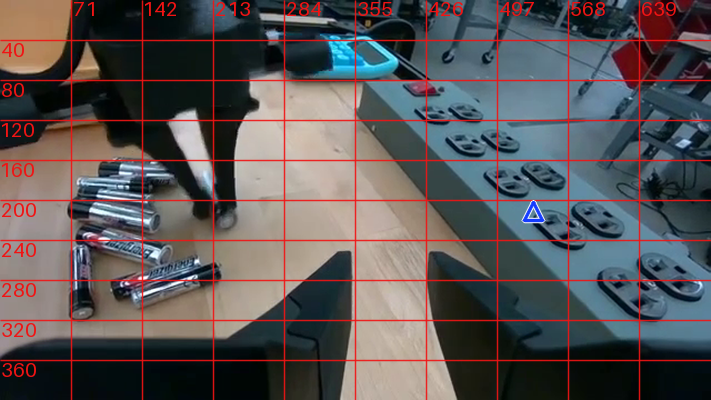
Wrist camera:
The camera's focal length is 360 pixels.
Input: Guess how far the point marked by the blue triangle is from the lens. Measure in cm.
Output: 23.7
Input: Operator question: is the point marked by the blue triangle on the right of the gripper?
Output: Yes
